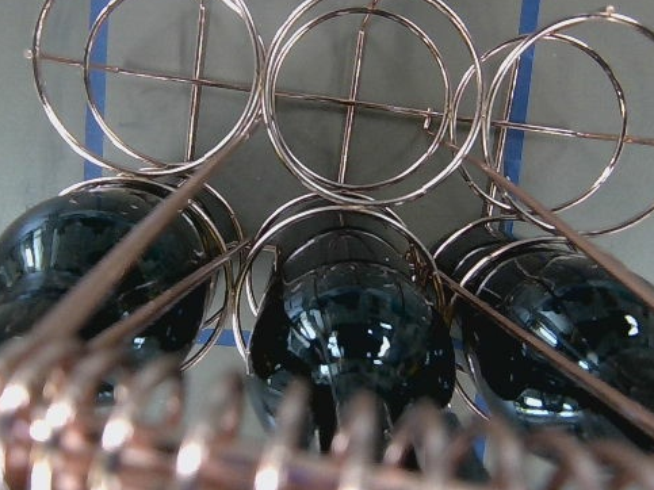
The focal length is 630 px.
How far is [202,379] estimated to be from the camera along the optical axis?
0.380 m

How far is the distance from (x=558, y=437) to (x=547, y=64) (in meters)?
0.225

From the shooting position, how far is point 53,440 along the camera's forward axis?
3.78 inches

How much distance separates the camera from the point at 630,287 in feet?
0.688

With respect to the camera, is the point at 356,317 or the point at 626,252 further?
the point at 626,252

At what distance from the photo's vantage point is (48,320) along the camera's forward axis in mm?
146

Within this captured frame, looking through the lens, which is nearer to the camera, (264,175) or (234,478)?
(234,478)

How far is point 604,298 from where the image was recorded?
0.208 meters

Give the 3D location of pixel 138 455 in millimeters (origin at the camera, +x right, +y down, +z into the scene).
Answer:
(-28, 31, 95)

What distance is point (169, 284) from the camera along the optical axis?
0.201 m

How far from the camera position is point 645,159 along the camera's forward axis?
0.365m

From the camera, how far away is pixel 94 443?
0.308 ft

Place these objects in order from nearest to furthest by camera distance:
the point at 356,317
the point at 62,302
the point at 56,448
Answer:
the point at 56,448 → the point at 62,302 → the point at 356,317

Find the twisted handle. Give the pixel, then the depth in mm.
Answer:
(290,477), 108 mm

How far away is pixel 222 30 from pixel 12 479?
0.292 m

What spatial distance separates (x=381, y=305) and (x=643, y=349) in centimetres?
7.9

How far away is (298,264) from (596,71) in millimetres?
230

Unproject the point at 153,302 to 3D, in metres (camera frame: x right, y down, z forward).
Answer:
(-0.051, 0.017, 0.187)
